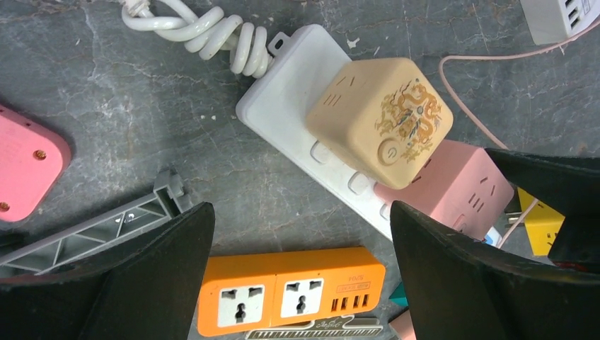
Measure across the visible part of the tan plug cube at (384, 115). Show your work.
Actual size ≈ 7.3 cm
Endpoints: (335, 78), (432, 152)
Apparent size = √((432 - 335)² + (152 - 78)²) = 122 px
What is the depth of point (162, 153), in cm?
20.6
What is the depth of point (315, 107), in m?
0.196
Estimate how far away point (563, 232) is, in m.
0.214
